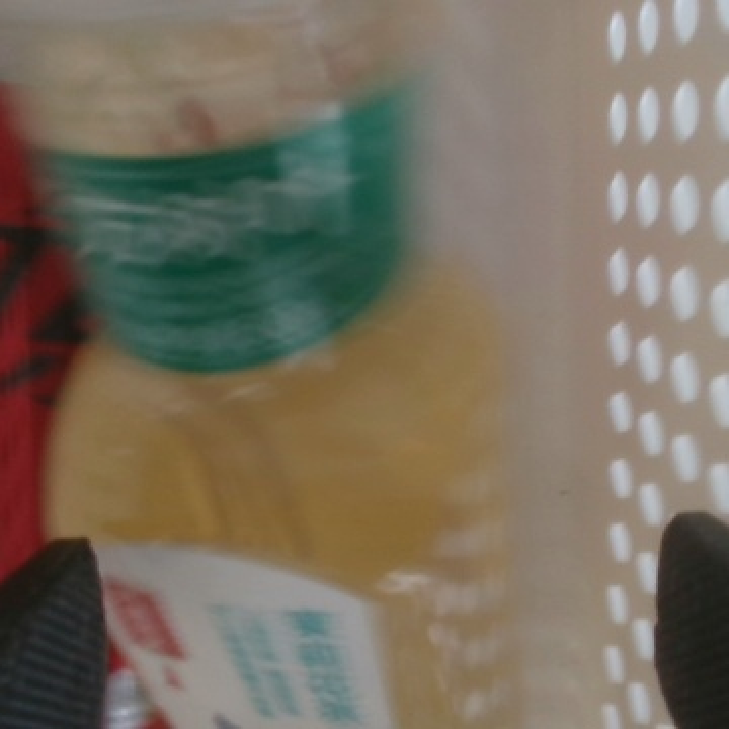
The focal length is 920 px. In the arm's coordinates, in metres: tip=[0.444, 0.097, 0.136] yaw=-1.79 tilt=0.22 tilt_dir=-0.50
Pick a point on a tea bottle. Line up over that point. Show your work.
Tea bottle: at (296, 385)
Spot straight below the gripper: (357, 459)
Offset right in the picture ≈ -0.013 m
Offset up in the picture ≈ 0.016 m
Picture right, in the arm's axes = (cos(yaw), sin(yaw)) = (cos(-1.79), sin(-1.79)) = (-0.217, -0.976)
Picture up, in the arm's axes = (-sin(yaw), cos(yaw)) = (0.976, -0.217)
Move = offset right · picture right + offset up · picture up = -0.013 · (-0.217, -0.976) + 0.016 · (0.976, -0.217) = (0.018, 0.009) m
Target = tip + move = (0.444, 0.097) + (0.018, 0.009) = (0.462, 0.106) m
Distance to move = √(0.018² + 0.009²) = 0.02012 m
Lined up already (within 0.02 m)? 0.02012 ≥ 0.02, so no
